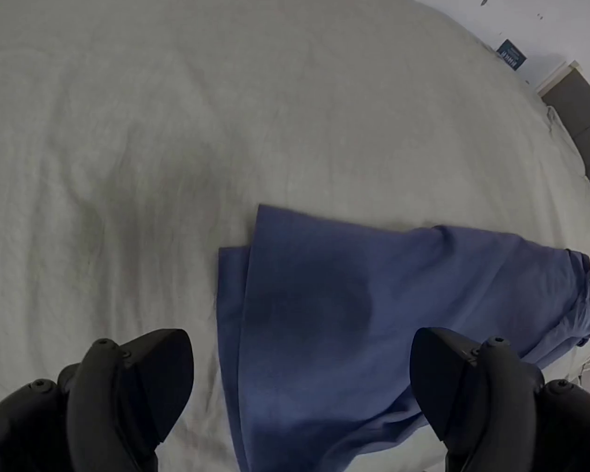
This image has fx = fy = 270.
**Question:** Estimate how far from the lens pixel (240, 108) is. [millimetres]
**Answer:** Approx. 183 millimetres.

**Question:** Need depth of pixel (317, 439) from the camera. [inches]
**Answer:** Approx. 5.0 inches.

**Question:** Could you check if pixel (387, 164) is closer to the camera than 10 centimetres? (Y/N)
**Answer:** N.

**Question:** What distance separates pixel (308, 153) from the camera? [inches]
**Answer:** Approx. 7.5 inches.

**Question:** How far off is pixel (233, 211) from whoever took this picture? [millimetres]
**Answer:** Approx. 157 millimetres.

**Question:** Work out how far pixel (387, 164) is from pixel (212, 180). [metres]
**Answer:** Approx. 0.148 metres.

